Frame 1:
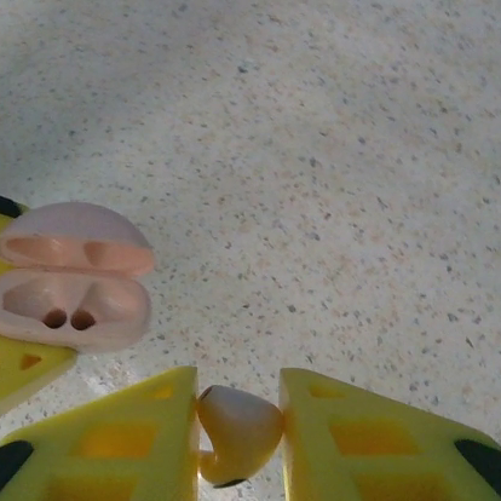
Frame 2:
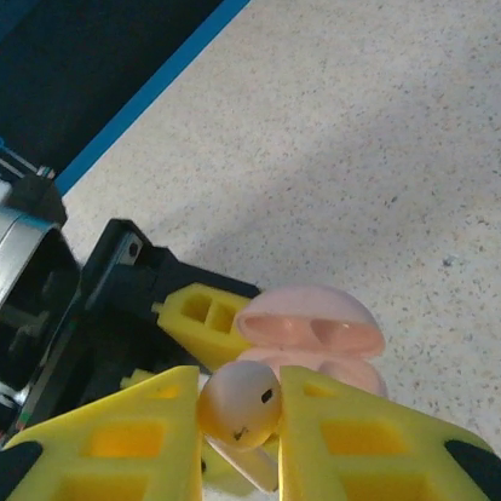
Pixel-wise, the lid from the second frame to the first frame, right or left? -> Left.
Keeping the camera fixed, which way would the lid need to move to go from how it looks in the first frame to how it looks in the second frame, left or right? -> Right.
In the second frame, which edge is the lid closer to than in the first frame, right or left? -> Right.
